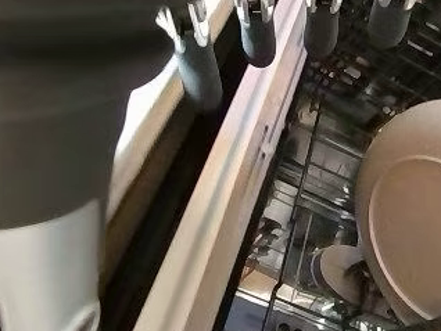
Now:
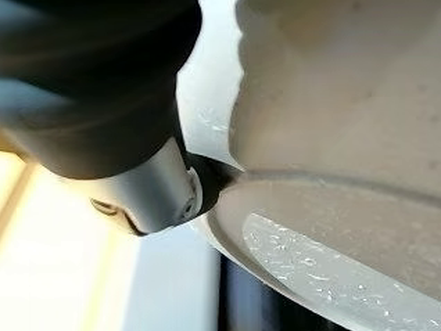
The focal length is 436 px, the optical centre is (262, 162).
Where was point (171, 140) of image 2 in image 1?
moved
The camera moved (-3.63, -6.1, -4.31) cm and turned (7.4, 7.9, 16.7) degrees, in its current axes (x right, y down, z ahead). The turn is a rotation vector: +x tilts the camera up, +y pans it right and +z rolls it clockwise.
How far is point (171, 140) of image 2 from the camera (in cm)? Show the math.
In image 1: it moved, so can't triangulate
Depth ~ 9.4 cm
